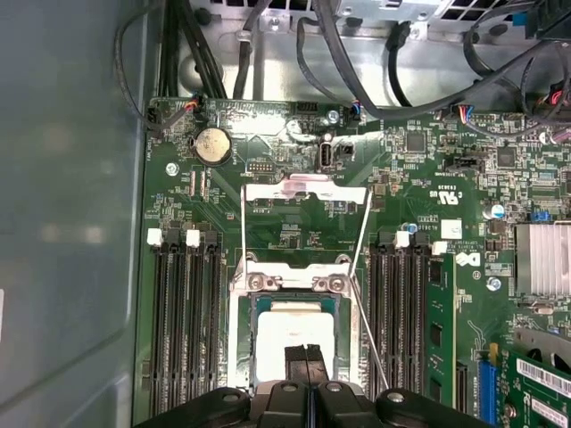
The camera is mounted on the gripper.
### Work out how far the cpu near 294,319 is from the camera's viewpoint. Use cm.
The depth is 19.8 cm.

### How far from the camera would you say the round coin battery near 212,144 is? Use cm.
Close to 20.4 cm.

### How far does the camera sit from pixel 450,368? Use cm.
It's about 17.9 cm away.

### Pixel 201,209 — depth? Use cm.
20.7 cm or so.

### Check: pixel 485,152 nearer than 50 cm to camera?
yes

